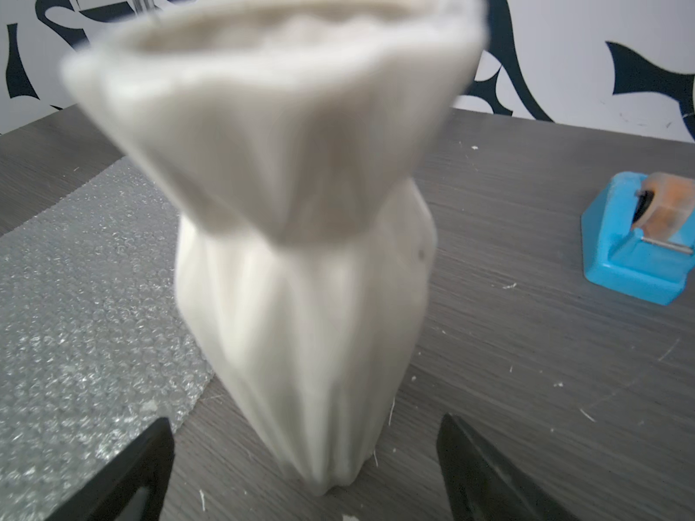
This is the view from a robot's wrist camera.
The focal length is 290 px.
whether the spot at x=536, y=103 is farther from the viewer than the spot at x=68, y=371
Yep.

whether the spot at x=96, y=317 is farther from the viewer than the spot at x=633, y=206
Nope.

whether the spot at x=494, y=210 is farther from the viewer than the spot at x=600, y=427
Yep.

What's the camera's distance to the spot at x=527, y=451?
The z-distance from the camera to the spot at x=527, y=451 is 16.7 cm.

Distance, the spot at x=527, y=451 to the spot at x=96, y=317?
In the real scene, the spot at x=527, y=451 and the spot at x=96, y=317 are separated by 30.4 cm, point to point.

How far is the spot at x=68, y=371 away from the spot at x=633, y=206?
The distance separating the spot at x=68, y=371 and the spot at x=633, y=206 is roughly 43.1 cm.

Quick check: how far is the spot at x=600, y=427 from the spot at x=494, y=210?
The spot at x=600, y=427 and the spot at x=494, y=210 are 18.0 cm apart.

